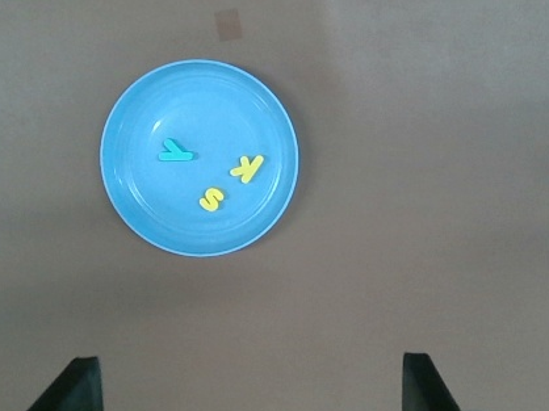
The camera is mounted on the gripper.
**Measure the width of the blue plate at (198, 141) from the image. (Unit: inches) A rough figure will do.**
Around 8 inches.

